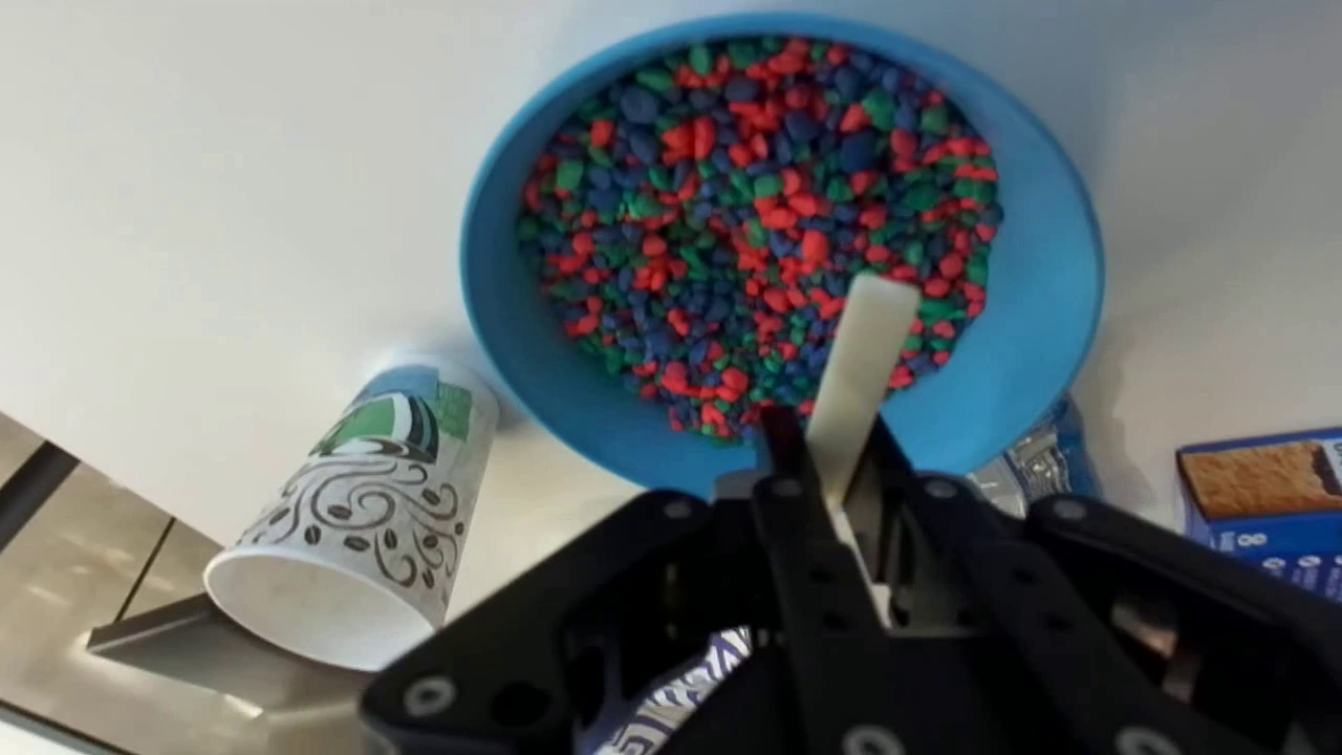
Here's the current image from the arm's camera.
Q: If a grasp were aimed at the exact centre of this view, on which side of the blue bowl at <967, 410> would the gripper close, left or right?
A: left
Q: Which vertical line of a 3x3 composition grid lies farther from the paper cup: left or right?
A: right
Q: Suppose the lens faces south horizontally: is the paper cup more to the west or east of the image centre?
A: east
